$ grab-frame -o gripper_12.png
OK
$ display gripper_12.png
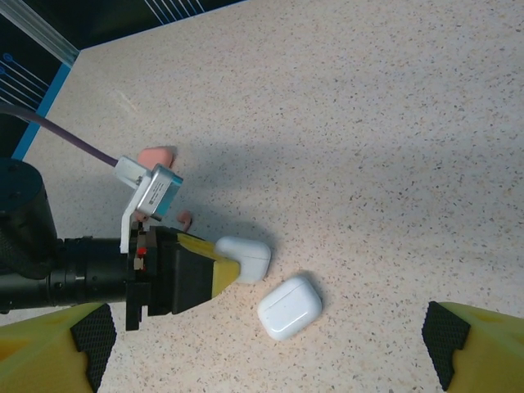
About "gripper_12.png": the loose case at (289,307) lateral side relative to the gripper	Right.
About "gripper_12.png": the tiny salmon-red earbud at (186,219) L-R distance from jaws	Left: 101 millimetres.
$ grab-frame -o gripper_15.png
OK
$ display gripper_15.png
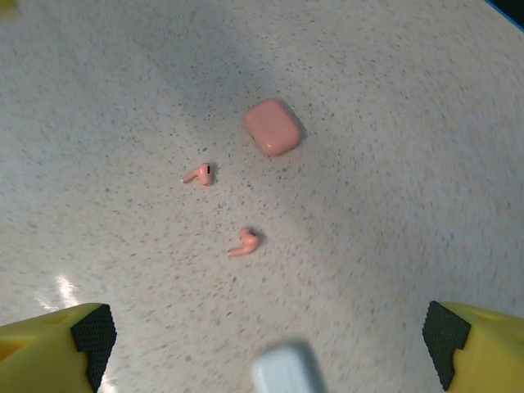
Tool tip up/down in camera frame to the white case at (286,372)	Down.
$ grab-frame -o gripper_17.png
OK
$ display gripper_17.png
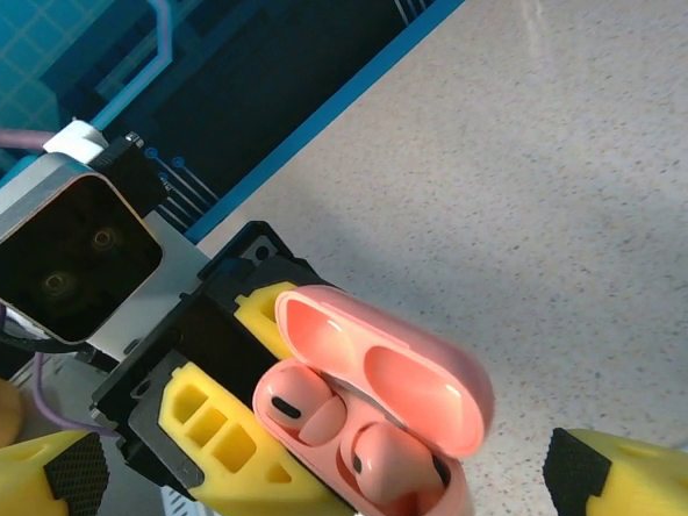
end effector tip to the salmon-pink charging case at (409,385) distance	22 millimetres.
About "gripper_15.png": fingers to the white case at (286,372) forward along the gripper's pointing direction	92 millimetres.
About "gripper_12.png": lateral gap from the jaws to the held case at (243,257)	Left: 22 millimetres.
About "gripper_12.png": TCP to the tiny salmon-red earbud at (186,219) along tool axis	290 millimetres.
